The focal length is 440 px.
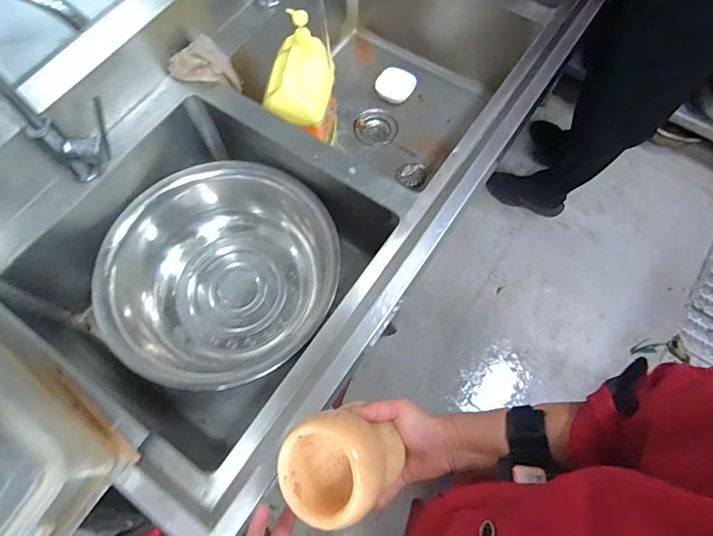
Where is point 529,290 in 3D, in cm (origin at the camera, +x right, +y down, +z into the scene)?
(61.8, 7.9, 157.2)

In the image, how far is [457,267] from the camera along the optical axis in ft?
5.290

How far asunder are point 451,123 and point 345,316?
0.705 m

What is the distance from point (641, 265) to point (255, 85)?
4.767ft

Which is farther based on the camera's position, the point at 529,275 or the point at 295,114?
the point at 529,275

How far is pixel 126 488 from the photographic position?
60.9 cm

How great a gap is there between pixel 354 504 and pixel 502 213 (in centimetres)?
148.7

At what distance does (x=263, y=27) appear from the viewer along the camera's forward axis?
3.301 feet

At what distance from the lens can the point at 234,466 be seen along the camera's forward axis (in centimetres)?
64.4

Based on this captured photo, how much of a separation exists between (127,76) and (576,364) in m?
1.494

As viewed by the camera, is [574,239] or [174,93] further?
[574,239]

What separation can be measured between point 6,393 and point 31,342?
0.614 ft

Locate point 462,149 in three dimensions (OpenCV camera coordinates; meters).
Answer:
(0.201, -0.224, 0.838)

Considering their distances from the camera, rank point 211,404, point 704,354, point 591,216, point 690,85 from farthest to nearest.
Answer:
point 591,216 > point 704,354 > point 690,85 > point 211,404

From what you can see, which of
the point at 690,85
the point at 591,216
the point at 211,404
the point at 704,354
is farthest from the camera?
the point at 591,216

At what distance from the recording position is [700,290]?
1.577 metres

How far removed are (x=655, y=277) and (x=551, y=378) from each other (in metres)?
0.556

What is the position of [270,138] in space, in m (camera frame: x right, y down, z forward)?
(-0.168, -0.253, 0.860)

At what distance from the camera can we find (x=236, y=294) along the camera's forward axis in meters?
1.010

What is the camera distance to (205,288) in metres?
1.005

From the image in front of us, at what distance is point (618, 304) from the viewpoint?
1541 millimetres

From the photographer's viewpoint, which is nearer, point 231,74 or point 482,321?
point 231,74

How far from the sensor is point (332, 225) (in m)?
0.898
